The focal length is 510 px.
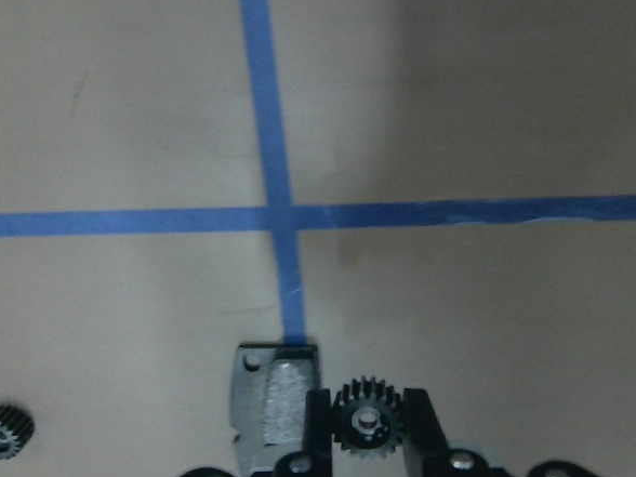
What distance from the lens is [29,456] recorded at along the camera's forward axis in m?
0.258

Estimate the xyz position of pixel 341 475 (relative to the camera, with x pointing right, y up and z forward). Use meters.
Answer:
(0.012, -0.119, 0.253)

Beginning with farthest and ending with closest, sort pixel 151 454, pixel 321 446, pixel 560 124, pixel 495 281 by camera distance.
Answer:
pixel 151 454 → pixel 495 281 → pixel 560 124 → pixel 321 446

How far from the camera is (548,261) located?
0.203 meters

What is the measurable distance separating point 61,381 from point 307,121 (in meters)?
0.168

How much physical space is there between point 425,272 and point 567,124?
77 millimetres

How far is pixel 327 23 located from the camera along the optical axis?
0.178 m

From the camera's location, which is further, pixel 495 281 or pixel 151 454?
pixel 151 454

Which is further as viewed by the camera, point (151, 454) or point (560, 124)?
point (151, 454)

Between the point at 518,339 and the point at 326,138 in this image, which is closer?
the point at 326,138

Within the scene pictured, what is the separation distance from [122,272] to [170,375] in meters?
0.054

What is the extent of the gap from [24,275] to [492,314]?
0.201 meters

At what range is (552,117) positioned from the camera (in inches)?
7.24

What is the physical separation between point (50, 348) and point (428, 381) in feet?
0.565

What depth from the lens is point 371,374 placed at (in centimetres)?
22.7

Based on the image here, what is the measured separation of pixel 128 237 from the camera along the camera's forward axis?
21.2 centimetres

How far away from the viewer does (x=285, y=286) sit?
0.216 m

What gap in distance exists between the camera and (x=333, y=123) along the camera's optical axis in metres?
0.191

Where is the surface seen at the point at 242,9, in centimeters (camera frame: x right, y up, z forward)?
(-2.7, 8.1, 18.0)

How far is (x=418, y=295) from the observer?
0.212 metres

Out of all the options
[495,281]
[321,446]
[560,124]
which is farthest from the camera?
[495,281]

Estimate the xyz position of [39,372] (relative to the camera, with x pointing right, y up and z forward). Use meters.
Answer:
(-0.129, -0.062, 0.239)

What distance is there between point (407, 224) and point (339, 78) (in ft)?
0.206
